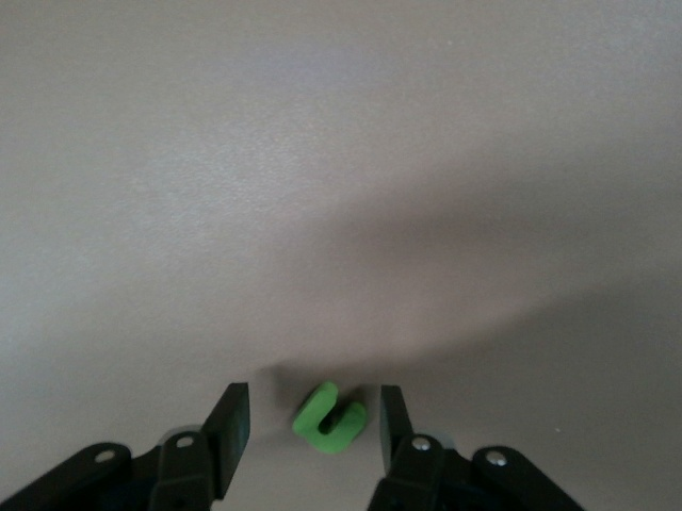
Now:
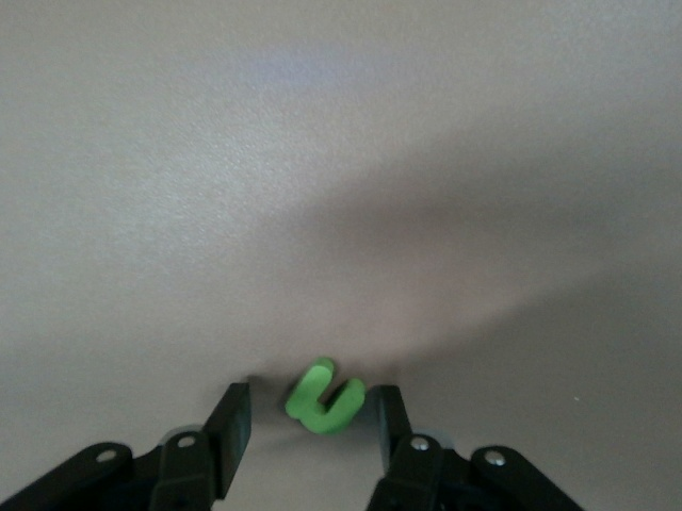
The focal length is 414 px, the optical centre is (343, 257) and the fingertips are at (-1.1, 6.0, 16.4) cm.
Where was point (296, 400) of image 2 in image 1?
[302, 420]
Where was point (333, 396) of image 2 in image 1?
[336, 417]
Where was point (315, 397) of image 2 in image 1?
[320, 418]
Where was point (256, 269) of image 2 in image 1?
[265, 276]
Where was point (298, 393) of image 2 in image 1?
[304, 413]
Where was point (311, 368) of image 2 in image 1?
[318, 390]
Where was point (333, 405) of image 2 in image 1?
[335, 426]
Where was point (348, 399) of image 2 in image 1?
[350, 422]
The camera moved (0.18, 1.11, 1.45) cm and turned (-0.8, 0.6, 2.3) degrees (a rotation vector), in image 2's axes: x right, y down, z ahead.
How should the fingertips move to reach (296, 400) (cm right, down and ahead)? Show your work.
Match in image 1: (302, 420)
Lens distortion: small
Corrected for the turn = (302, 420) rotated by (0.8, -0.6, -2.3) degrees = (304, 415)
Parallax in y = 415 - 400 = 15 px
Pixels from centre = 415 - 257 = 158 px
Depth = (focal length × move down - pixels from centre × move ahead) / parallax = (414 × 1.11 - 158 × 1.45) / 15 = (459.54 - 229.1) / 15 = 230.44 / 15 = 15.4 cm
Right of the camera = (x - centre x) × depth / focal length = (296 - 343) × 15.4 / 414 = -1.7 cm
Down from the camera = (y - centre y) × depth / focal length = (400 - 257) × 15.4 / 414 = 5.3 cm
From the fingertips = (right, down, depth) - fingertips = (-1.7, 5.3, 15.4) - (-1.1, 6.0, 16.4) = (-0.6, -0.7, -1.0) cm
Between the fingers? yes
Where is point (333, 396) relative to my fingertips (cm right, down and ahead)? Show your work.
Match in image 1: (336, 417)
Lens distortion: small
Corrected for the turn = (336, 417) rotated by (0.8, -0.6, -2.3) degrees = (338, 411)
Parallax in y = 411 - 396 = 15 px
Pixels from centre = 411 - 257 = 154 px
Depth = (focal length × move down - pixels from centre × move ahead) / parallax = (414 × 1.11 - 154 × 1.45) / 15 = (459.54 - 223.3) / 15 = 236.24 / 15 = 15.7 cm
Right of the camera = (x - centre x) × depth / focal length = (333 - 343) × 15.7 / 414 = -0.4 cm
Down from the camera = (y - centre y) × depth / focal length = (396 - 257) × 15.7 / 414 = 5.3 cm
From the fingertips = (right, down, depth) - fingertips = (-0.4, 5.3, 15.7) - (-1.1, 6.0, 16.4) = (0.7, -0.7, -0.7) cm
Between the fingers? yes
